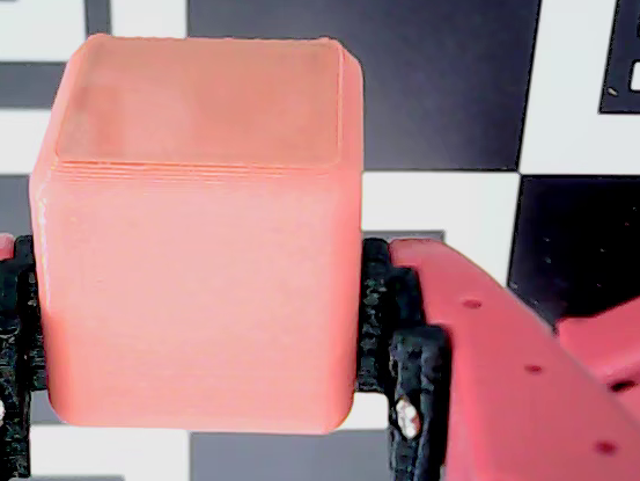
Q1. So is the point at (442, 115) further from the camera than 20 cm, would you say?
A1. no

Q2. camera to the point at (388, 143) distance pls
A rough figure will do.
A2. 15 cm

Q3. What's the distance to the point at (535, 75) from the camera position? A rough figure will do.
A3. 14 cm

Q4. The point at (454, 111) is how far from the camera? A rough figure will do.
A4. 15 cm

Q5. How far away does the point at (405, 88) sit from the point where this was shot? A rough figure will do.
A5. 14 cm

